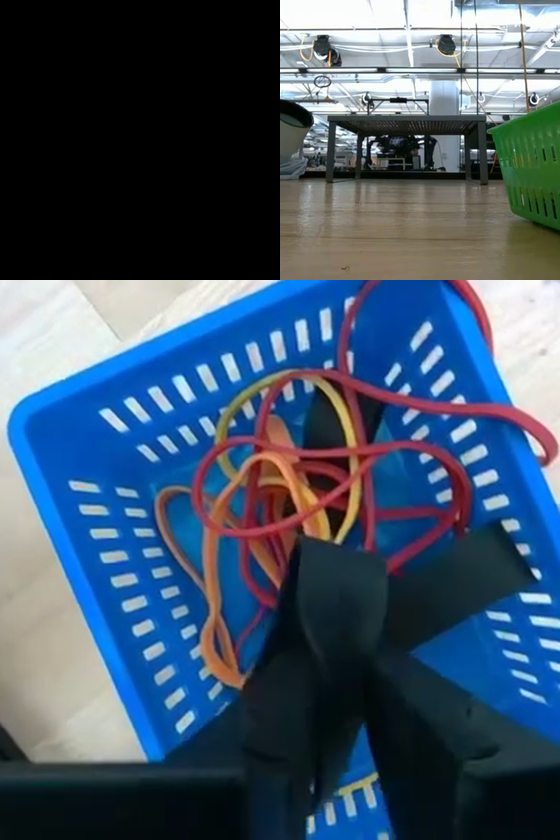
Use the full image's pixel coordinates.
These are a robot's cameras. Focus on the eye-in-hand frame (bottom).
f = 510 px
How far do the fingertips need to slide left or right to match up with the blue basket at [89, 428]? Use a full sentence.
Taken left-right from the claw, the blue basket at [89, 428] is located 64 millimeters left.

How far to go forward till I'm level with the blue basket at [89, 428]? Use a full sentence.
Along the tool axis, the blue basket at [89, 428] sits beyond the tool tip by 40 millimeters.

